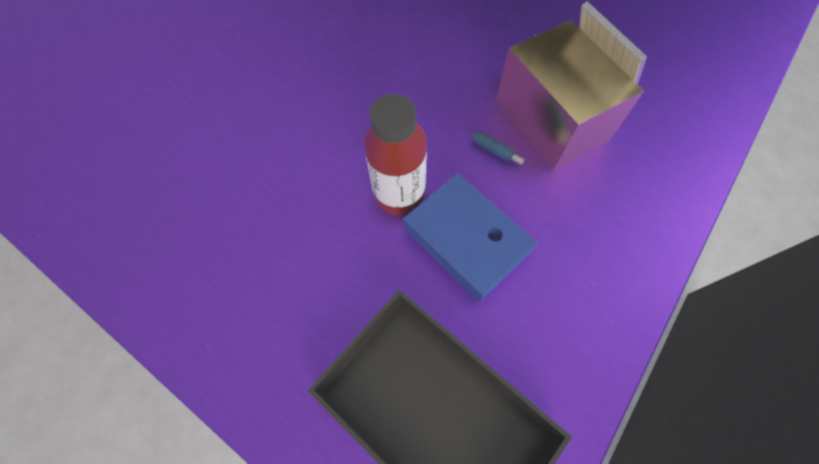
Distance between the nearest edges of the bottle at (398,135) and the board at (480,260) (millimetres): 6
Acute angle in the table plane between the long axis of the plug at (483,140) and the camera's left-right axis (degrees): 36
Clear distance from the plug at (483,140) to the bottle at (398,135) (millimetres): 62
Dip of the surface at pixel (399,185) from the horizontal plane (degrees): 90
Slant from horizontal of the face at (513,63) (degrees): 90
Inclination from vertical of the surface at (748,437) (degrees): 0
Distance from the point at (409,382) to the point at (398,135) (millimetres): 172
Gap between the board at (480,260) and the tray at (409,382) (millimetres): 39
